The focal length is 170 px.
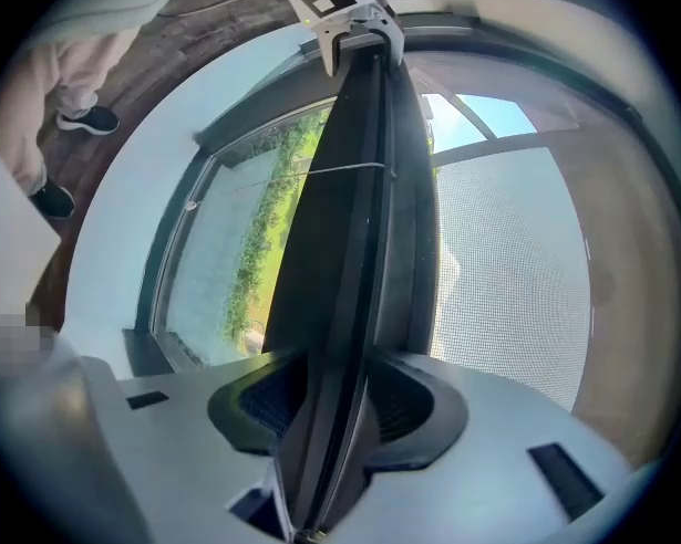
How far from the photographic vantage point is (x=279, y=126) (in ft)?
1.493

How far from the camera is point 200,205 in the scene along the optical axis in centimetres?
58.1

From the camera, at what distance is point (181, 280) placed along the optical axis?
1.610ft

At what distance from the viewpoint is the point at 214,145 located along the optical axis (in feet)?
1.793

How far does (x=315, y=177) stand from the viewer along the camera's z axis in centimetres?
13.6
